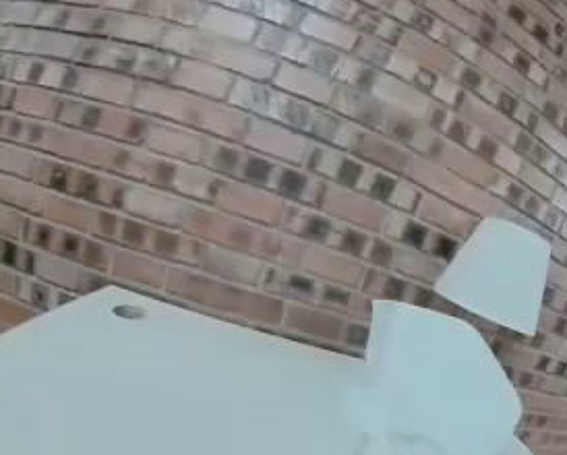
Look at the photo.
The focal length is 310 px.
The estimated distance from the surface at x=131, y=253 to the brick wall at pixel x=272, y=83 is 16.3 in.
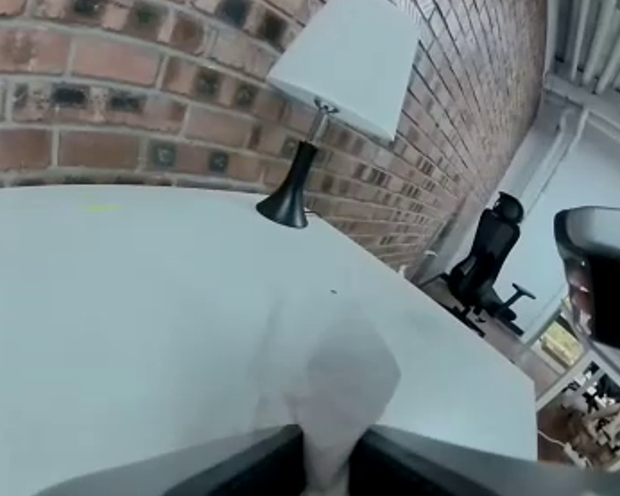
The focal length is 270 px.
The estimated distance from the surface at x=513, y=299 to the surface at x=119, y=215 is 85.9 in.
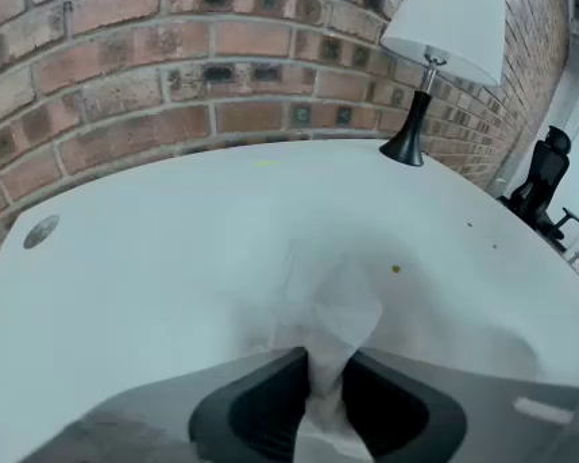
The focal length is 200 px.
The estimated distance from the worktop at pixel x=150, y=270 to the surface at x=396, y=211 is 9.9 in.
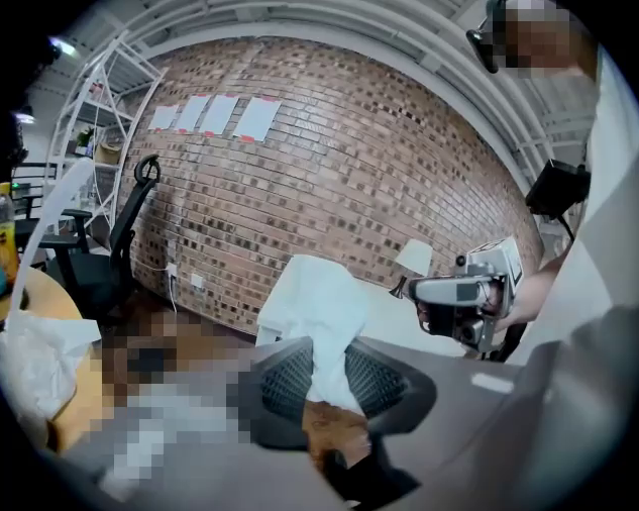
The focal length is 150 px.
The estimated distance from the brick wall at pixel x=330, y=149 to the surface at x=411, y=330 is 39.2 in.
